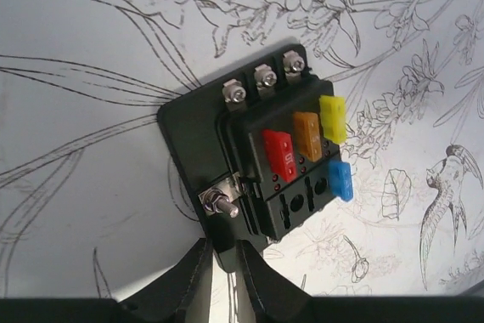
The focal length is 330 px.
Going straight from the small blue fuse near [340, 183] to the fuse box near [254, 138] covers 5.2 centimeters.
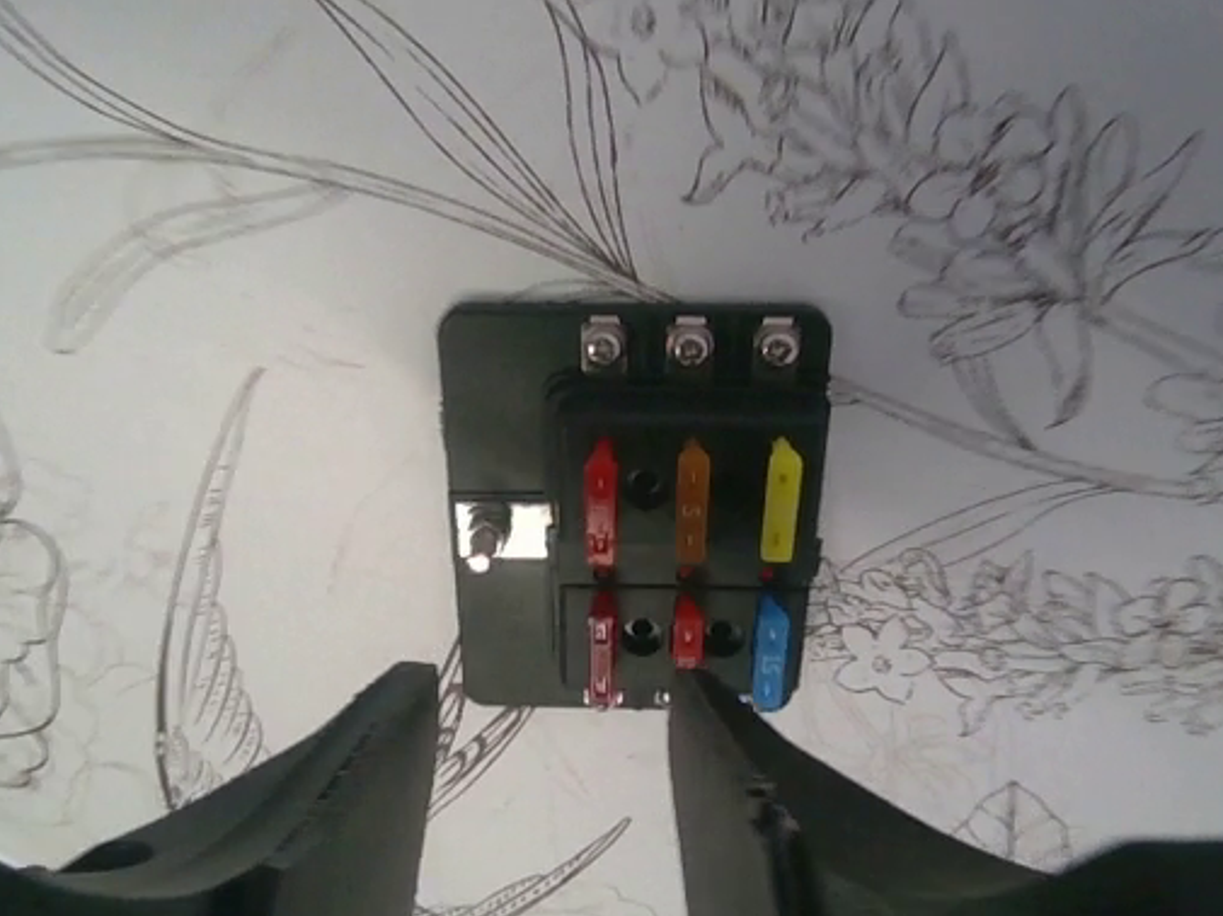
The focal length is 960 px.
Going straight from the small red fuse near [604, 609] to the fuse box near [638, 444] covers 3.1 centimeters.
